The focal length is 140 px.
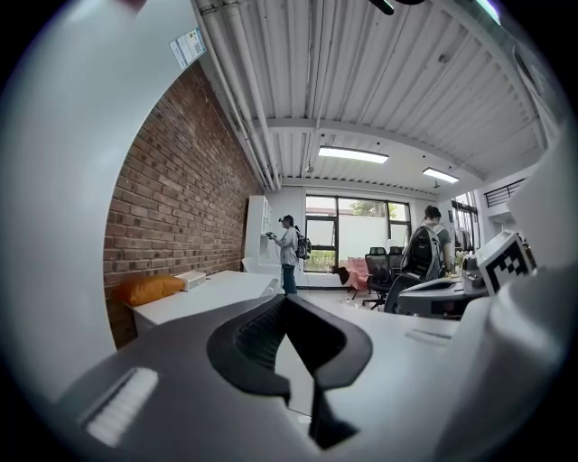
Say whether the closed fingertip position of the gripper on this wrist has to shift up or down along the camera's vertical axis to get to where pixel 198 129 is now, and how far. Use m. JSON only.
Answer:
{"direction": "up", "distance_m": 0.916}

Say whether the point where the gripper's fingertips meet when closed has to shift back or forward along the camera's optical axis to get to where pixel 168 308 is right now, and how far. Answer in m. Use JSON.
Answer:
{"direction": "forward", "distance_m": 0.379}

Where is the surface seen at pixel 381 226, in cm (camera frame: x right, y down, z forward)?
(305.4, -15.4, 386.8)

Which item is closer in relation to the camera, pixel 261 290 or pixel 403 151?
pixel 261 290

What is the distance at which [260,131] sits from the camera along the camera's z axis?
170.9 centimetres

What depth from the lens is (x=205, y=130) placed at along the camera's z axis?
985 millimetres

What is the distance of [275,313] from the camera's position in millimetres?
90

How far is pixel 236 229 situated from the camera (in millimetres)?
1959

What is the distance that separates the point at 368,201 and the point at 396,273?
2540 mm

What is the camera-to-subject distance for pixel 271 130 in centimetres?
173.0

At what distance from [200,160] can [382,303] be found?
3.396 metres

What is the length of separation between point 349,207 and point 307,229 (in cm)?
146.9

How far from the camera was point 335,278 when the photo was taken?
11.234 ft

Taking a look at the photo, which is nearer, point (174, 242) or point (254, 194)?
point (174, 242)

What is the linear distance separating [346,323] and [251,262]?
1.957 meters

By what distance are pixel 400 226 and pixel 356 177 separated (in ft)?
8.038

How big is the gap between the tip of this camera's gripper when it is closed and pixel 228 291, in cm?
97.4

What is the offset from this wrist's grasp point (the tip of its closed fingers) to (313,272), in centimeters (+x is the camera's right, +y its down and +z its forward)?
(76.9, 109.8, 357.9)

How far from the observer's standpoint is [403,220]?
12.894 ft

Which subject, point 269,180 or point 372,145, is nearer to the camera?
point 372,145

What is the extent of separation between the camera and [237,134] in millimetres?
1650

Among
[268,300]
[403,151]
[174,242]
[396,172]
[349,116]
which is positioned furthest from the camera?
[396,172]

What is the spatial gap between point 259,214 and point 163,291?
5.865 feet

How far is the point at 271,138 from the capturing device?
7.142ft

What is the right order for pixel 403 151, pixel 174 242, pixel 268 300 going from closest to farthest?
pixel 268 300
pixel 174 242
pixel 403 151

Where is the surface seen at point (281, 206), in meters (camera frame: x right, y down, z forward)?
(-0.122, -0.659, 3.609)

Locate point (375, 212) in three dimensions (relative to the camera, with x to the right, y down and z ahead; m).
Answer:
(2.855, -0.589, 3.921)
